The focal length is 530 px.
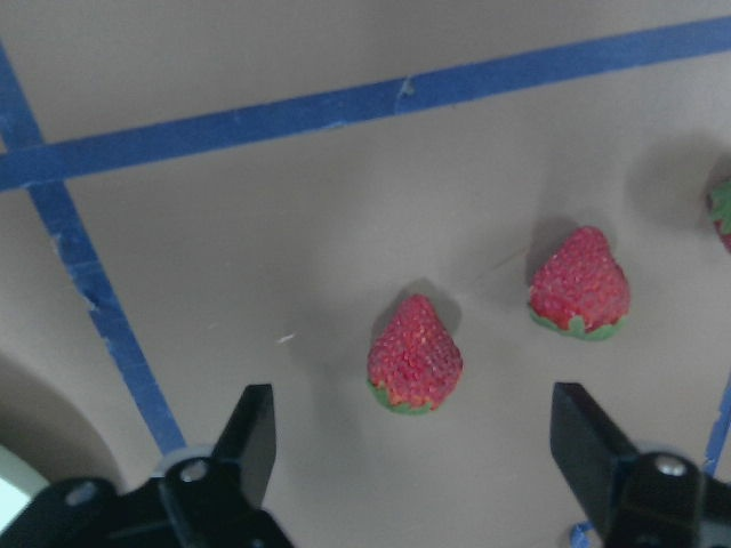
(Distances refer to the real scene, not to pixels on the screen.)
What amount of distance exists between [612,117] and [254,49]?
10.5cm

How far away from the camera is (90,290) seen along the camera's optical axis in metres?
0.158

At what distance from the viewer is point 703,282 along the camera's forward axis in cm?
20.3

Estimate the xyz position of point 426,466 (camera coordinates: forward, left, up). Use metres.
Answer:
(0.228, -0.022, -0.083)

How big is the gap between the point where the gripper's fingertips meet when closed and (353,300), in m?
0.039

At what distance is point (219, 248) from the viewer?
0.158 meters

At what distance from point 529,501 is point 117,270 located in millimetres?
212

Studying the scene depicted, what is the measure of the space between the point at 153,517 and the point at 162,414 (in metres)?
0.097

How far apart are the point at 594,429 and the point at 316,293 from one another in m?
0.091

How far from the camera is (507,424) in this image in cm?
22.4

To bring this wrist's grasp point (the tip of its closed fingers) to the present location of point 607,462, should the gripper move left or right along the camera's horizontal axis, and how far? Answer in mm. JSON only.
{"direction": "right", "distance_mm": 37}

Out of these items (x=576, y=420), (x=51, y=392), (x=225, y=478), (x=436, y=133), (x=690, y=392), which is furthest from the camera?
(x=690, y=392)

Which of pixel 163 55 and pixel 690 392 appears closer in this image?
pixel 163 55

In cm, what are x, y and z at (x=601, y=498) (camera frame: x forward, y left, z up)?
(11.4, -4.8, -4.8)

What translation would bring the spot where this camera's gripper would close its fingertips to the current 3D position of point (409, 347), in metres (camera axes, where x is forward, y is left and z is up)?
(0.008, 0.000, 0.015)

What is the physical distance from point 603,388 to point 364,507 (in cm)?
11.5

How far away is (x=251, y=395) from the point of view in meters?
0.137

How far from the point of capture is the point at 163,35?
0.418 feet

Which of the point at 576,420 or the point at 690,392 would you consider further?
the point at 690,392

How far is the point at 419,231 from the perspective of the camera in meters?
0.168

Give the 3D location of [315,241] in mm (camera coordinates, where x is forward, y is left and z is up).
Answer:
(163, 18, 9)

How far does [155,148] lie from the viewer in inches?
5.53

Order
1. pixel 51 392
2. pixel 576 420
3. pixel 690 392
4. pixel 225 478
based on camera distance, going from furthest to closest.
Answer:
pixel 690 392 → pixel 51 392 → pixel 576 420 → pixel 225 478

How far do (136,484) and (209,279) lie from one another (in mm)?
95

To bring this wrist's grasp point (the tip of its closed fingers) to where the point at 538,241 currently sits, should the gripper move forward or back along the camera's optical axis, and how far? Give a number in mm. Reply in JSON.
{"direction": "forward", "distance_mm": 20}

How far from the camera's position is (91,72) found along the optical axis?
0.422 ft

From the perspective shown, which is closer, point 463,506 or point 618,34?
point 618,34
